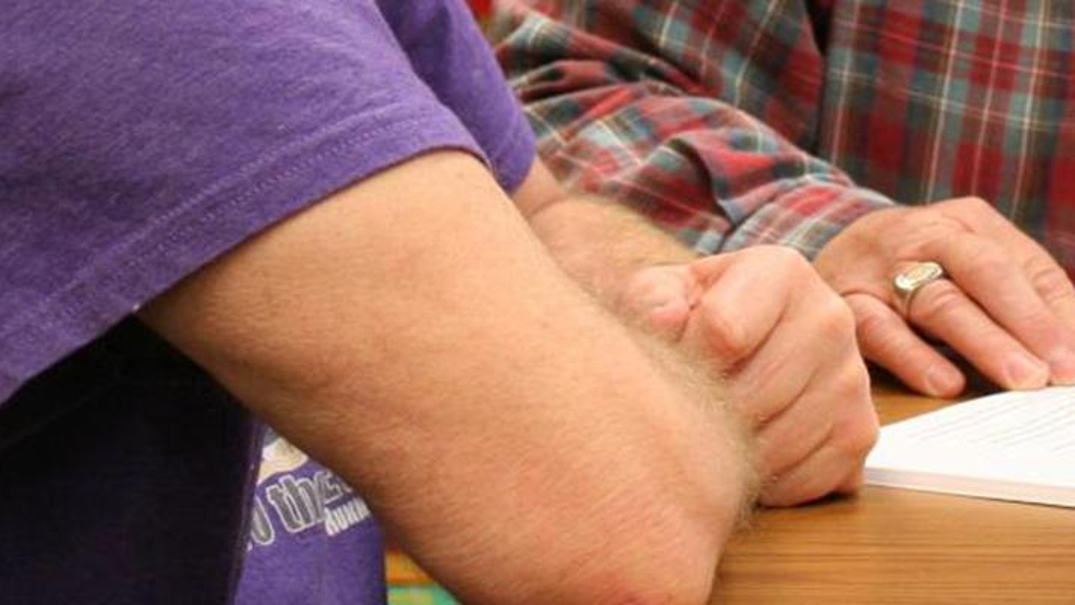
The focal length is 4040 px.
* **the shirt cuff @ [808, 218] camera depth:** 181 cm
